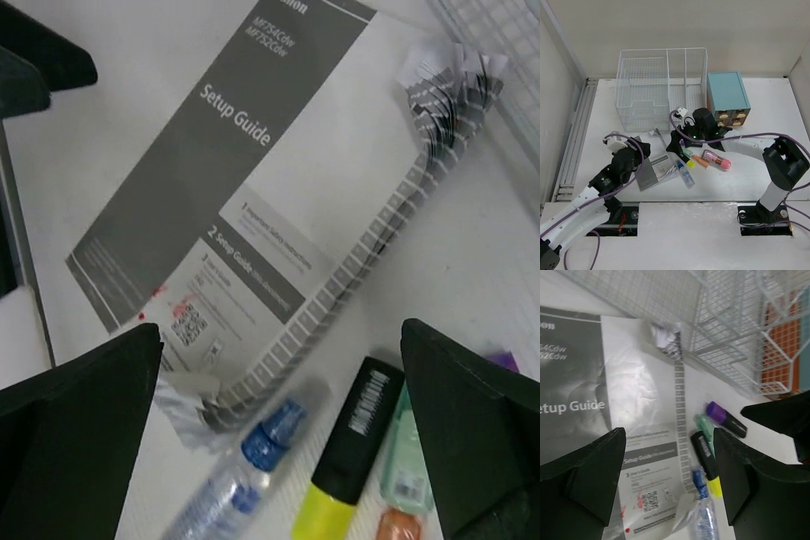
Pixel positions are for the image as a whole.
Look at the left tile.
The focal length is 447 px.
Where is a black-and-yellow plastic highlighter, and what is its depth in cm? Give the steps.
Position in the image: (344, 451)
Edge pixels: (326, 446), (372, 464)
Size in the image = √((372 − 326)² + (464 − 446)²) = 49 px
True size ≈ 2.6 cm
Depth = focal length × true size ÷ size in the image = 447 × 2.6 ÷ 49 = 23.7 cm
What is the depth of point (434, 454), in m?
0.114
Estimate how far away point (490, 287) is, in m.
0.229
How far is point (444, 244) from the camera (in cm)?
24.0
